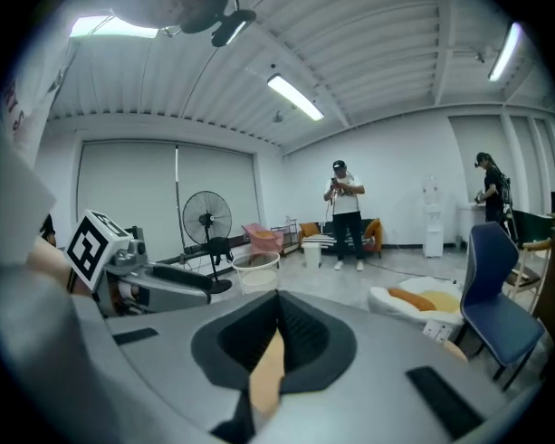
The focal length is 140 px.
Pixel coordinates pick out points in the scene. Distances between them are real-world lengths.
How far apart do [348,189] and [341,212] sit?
1.092 feet

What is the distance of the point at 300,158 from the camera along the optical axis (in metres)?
3.465

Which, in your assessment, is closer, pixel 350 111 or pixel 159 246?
pixel 159 246

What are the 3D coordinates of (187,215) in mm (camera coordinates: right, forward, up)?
(-1190, 1630, 85)

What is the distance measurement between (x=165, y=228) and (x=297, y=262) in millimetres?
2447

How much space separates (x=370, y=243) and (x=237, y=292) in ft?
7.274

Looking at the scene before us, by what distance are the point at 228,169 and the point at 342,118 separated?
2.582 metres

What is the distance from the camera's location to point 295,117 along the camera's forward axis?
2340 millimetres

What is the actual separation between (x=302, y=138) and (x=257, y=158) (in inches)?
51.01

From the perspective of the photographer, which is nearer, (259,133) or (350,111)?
(350,111)

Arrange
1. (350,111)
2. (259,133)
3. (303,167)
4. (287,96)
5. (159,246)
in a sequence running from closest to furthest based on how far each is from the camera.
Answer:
(287,96), (159,246), (350,111), (259,133), (303,167)

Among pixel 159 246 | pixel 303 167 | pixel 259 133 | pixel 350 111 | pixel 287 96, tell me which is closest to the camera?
pixel 287 96

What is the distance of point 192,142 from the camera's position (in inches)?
85.66

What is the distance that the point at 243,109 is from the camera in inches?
77.76

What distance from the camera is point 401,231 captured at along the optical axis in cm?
213.9

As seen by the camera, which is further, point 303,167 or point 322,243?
point 303,167

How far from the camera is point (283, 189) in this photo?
367.5 cm

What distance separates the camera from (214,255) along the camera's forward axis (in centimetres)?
227.5

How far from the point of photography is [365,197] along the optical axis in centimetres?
257.2

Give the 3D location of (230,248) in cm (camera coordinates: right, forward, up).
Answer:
(-99.7, 277.9, -55.6)

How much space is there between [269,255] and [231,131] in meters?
2.644

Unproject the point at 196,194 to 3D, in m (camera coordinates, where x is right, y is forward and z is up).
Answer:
(-1.089, 1.677, 0.367)

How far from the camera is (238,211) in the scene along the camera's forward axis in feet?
9.668
